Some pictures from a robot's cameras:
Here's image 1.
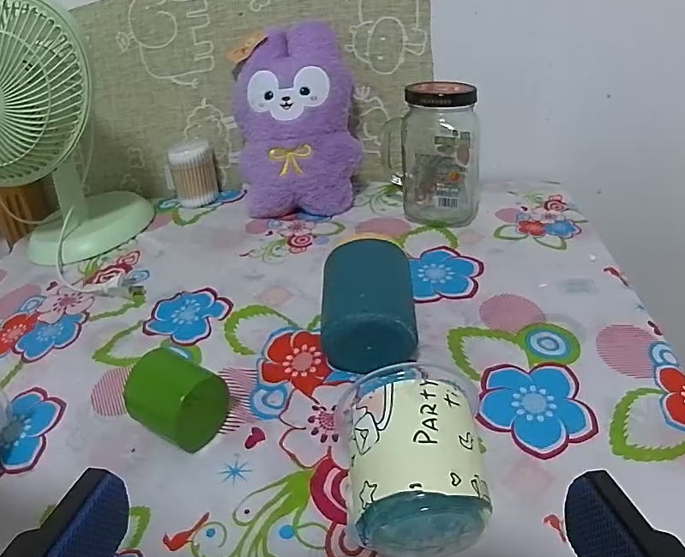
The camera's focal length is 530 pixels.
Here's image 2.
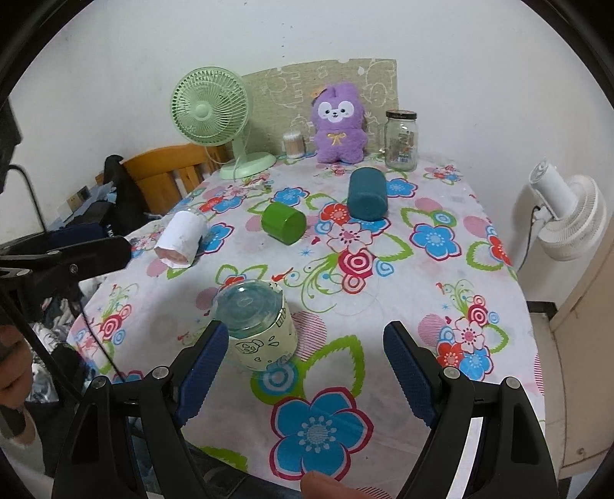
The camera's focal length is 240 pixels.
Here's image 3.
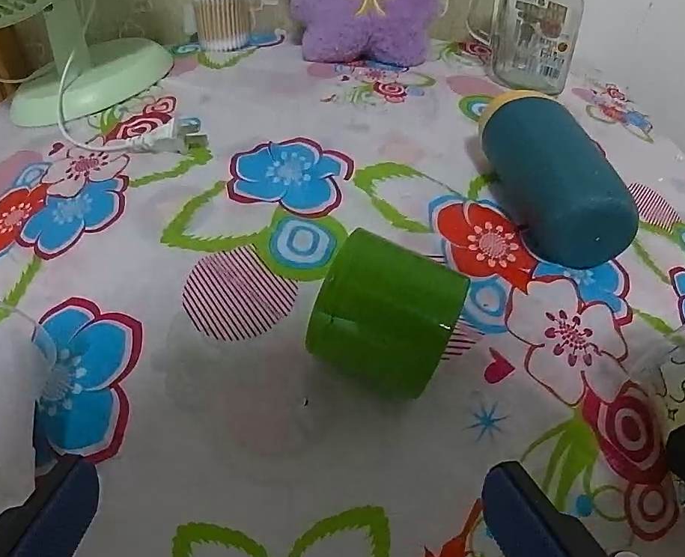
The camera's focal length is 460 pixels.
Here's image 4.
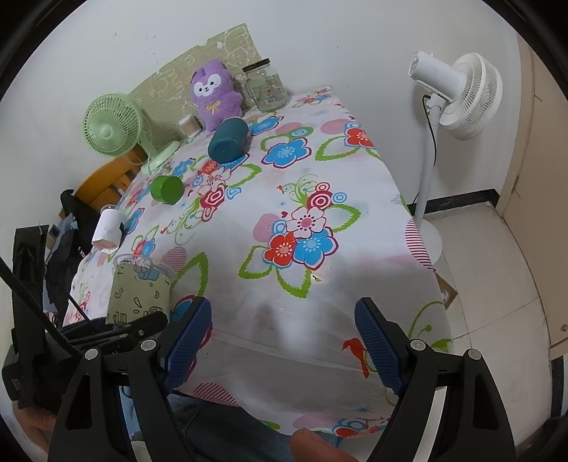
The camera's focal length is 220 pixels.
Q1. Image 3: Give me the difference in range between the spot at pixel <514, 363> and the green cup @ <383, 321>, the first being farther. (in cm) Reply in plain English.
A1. Relative to the green cup @ <383, 321>, the spot at pixel <514, 363> is further back by 4.0cm.

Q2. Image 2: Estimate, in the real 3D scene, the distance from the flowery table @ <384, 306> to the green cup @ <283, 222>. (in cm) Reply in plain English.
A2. The flowery table @ <384, 306> and the green cup @ <283, 222> sit about 17.2cm from each other.

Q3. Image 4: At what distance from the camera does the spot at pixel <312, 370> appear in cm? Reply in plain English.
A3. Measured from the camera, the spot at pixel <312, 370> is 13.3cm away.

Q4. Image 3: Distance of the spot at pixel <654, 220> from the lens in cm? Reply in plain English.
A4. The camera sees the spot at pixel <654, 220> at a depth of 27.6cm.

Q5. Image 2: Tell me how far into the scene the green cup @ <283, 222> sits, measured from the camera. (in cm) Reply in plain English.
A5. In camera coordinates, the green cup @ <283, 222> has a depth of 31.8cm.

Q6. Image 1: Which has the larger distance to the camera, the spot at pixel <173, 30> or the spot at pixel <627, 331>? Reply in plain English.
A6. Of the pair the spot at pixel <173, 30> and the spot at pixel <627, 331>, the one farther out is the spot at pixel <173, 30>.

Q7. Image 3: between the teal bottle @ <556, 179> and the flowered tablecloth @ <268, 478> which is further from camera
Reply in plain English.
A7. Between the teal bottle @ <556, 179> and the flowered tablecloth @ <268, 478>, the more distant from the lens is the teal bottle.

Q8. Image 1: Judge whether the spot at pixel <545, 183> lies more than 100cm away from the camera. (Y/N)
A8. N

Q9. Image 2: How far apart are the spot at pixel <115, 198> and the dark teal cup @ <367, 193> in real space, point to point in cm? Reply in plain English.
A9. As the crow flies, the spot at pixel <115, 198> to the dark teal cup @ <367, 193> is 101.2cm.

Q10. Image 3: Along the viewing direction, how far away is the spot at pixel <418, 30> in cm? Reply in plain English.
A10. The distance between the lens and the spot at pixel <418, 30> is 38.4cm.

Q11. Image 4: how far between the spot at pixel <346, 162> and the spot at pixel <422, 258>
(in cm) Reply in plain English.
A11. The spot at pixel <422, 258> lies at a distance from the spot at pixel <346, 162> of about 15.9cm.

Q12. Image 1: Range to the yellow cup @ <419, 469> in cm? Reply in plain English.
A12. The distance from the camera to the yellow cup @ <419, 469> is 20.6cm.

